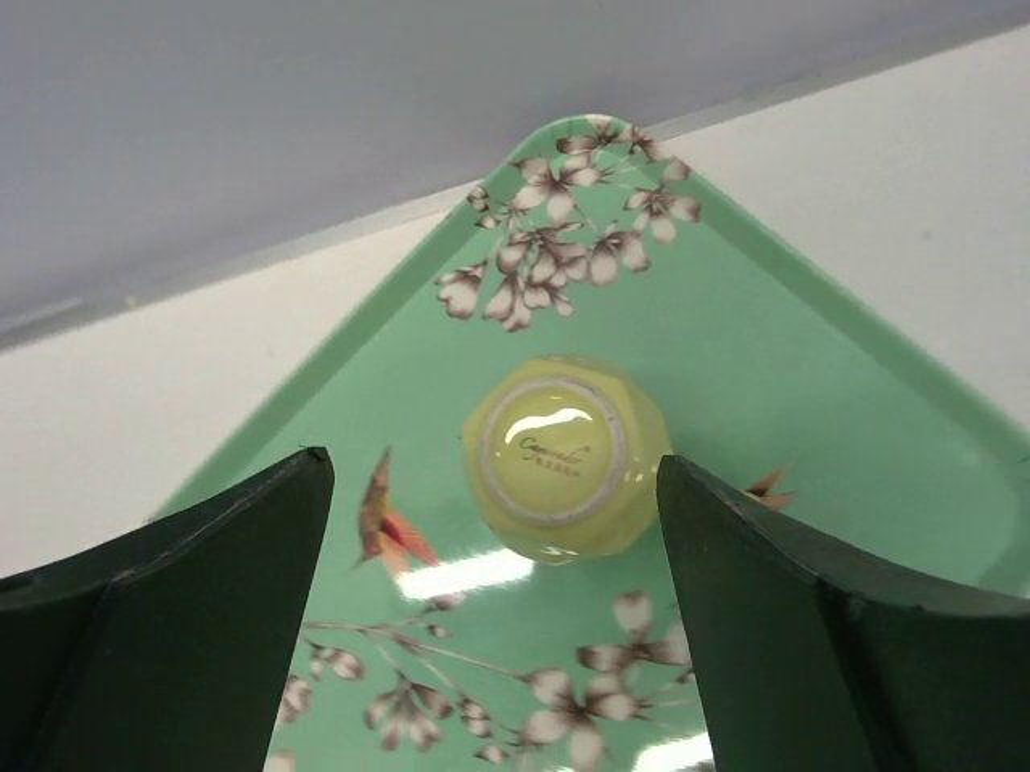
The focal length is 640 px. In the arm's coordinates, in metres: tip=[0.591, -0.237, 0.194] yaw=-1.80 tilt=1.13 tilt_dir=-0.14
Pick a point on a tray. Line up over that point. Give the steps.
Tray: pixel (494, 660)
Going straight down, the gripper lands at: (529, 486)
Offset right in the image ≈ -0.037 m
Offset up in the image ≈ -0.072 m
Image right, in the arm's axes = (cos(yaw), sin(yaw)) = (cos(-1.80), sin(-1.80)) = (-0.227, -0.974)
Image up, in the arm's axes = (-sin(yaw), cos(yaw)) = (0.974, -0.227)
Move = offset right · image right + offset up · image up = -0.037 · (-0.227, -0.974) + (-0.072) · (0.974, -0.227) = (-0.062, 0.052) m
New position = tip + move = (0.591, -0.237) + (-0.062, 0.052) = (0.529, -0.185) m
Length of the move = √((-0.062)² + 0.052²) = 0.081 m
Lined up before moving (within 0.02 m)? 0.081 ≥ 0.02, so no
